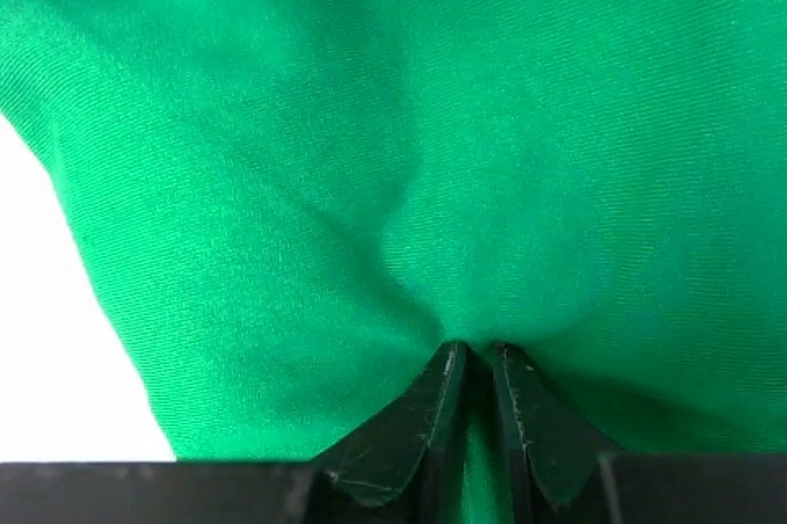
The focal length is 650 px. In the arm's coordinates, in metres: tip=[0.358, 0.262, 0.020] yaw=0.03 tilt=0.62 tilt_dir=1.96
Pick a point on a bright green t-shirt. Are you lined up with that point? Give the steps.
Bright green t-shirt: pixel (614, 123)
Where the gripper would land, going straight down: (477, 356)
Gap right in the picture ≈ 0.030 m
Gap up in the picture ≈ 0.054 m
Picture right, in the arm's axes = (cos(yaw), sin(yaw)) = (cos(0.03), sin(0.03)) = (1.000, 0.030)
Picture up, in the arm's axes = (-sin(yaw), cos(yaw)) = (-0.030, 1.000)
Move = gap right × picture right + gap up × picture up = 0.030 × (1.000, 0.030) + 0.054 × (-0.030, 1.000) = (0.028, 0.055) m
Goal = tip + move = (0.358, 0.262) + (0.028, 0.055) = (0.386, 0.317) m
Length of the move = √(0.028² + 0.055²) = 0.062 m
Lined up (within 0.02 m)? 0.062 ≥ 0.02, so no
